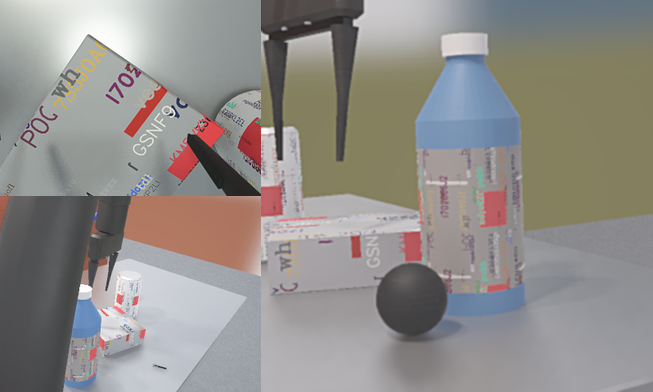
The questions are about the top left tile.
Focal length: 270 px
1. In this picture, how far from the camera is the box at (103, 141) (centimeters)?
It's about 18.3 cm away.
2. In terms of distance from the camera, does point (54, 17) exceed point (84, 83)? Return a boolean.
true
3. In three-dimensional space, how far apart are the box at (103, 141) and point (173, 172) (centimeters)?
Just about 5.2 cm.
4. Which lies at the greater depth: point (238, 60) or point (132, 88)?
That's point (238, 60).
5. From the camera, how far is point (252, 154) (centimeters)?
Around 17.5 cm.
